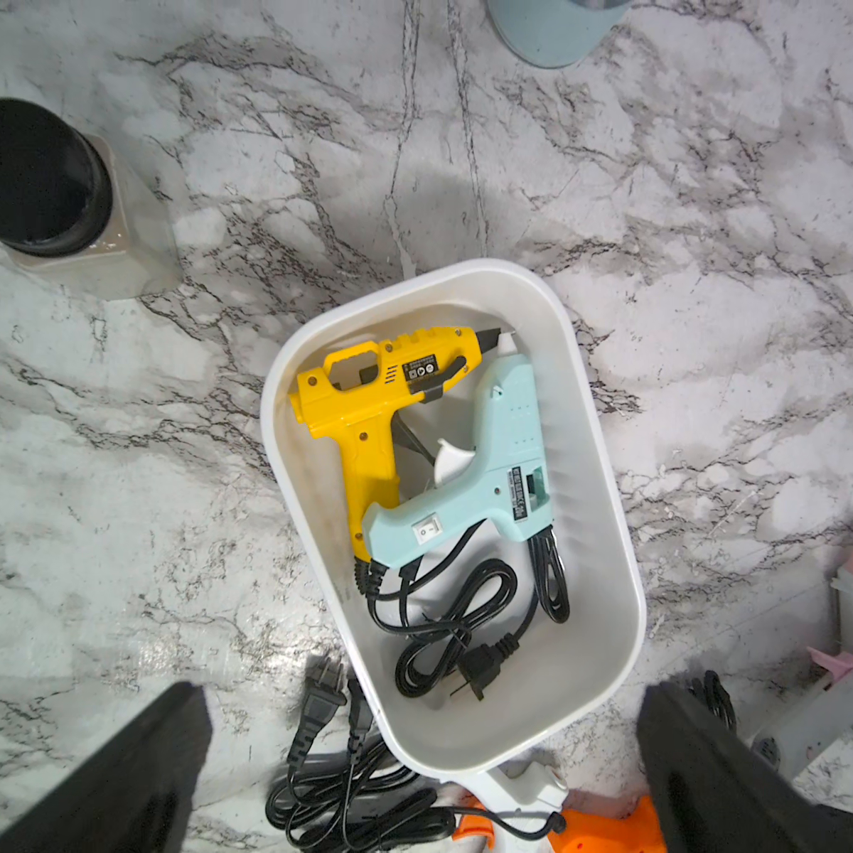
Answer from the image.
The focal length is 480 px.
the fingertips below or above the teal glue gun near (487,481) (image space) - Below
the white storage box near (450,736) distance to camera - 269 mm
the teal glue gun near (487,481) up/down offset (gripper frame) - Down 50 mm
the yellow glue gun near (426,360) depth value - 245 mm
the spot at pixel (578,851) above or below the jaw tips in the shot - Below
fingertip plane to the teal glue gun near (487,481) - 158 mm
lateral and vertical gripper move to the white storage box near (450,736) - Right 19 mm and down 175 mm
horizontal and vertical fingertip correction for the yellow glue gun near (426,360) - Right 6 mm and up 9 mm
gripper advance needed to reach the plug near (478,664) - 143 mm
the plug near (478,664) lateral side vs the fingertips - Right
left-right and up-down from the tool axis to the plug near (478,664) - Right 39 mm and down 167 mm
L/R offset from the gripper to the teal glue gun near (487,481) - Right 39 mm
